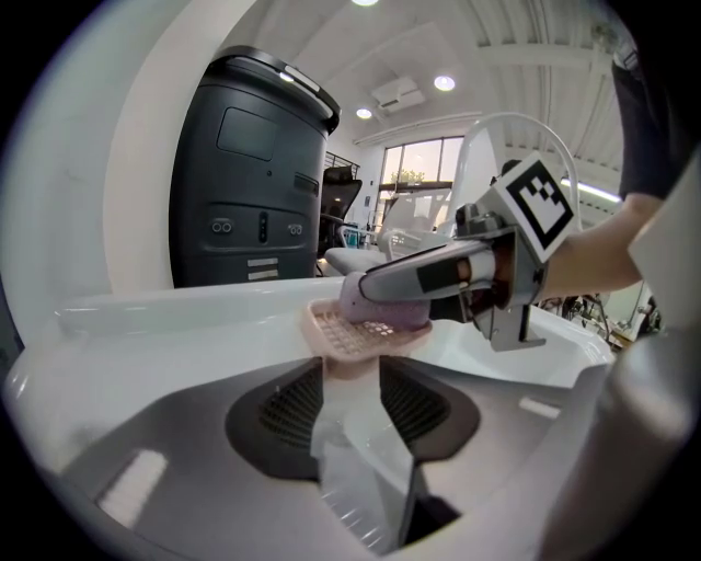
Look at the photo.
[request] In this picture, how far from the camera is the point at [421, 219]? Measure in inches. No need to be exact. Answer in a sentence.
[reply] Looking through the camera, the point at [421, 219] is about 33 inches away.
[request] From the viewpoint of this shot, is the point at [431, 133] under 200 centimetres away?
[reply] No.
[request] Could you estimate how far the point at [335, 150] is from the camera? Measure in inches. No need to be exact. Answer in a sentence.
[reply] The point at [335, 150] sits 206 inches from the camera.
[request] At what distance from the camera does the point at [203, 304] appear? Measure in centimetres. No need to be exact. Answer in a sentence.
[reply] The point at [203, 304] is at a depth of 10 centimetres.
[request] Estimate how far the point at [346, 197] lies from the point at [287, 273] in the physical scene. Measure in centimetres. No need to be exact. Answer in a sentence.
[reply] Measured in 3D, the distance from the point at [287, 273] to the point at [346, 197] is 99 centimetres.
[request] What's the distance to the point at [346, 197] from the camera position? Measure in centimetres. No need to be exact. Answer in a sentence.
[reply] Measured from the camera, the point at [346, 197] is 128 centimetres away.
